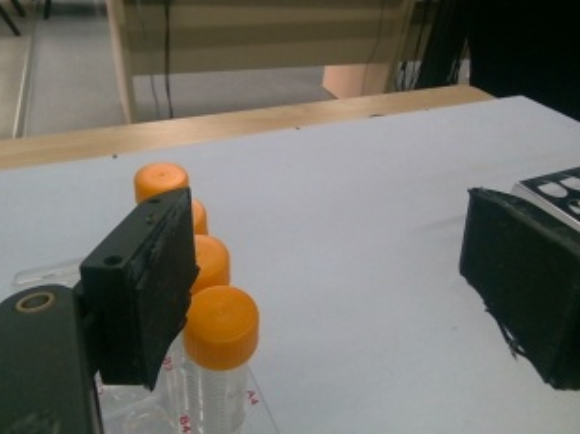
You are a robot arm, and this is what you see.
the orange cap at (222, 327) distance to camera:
4 inches
